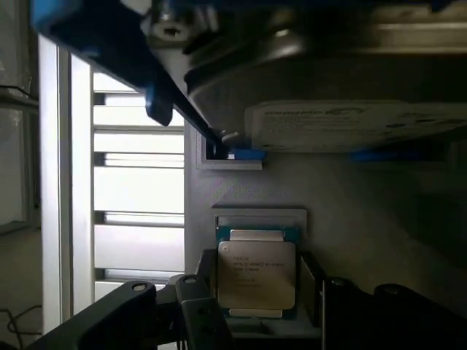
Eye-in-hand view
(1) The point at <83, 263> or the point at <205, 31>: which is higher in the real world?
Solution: the point at <205, 31>
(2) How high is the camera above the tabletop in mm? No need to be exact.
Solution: about 183 millimetres
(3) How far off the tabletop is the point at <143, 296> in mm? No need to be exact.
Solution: about 93 millimetres
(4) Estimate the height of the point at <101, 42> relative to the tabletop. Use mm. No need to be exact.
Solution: about 150 millimetres
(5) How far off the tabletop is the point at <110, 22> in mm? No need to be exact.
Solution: about 152 millimetres
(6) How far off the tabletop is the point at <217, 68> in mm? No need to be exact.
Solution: about 140 millimetres
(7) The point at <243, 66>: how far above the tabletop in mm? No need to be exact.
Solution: about 142 millimetres
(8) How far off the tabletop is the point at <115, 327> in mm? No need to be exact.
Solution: about 104 millimetres
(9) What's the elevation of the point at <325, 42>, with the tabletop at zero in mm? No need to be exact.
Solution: about 147 millimetres
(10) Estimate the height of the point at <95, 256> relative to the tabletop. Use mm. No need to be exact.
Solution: about 0 millimetres
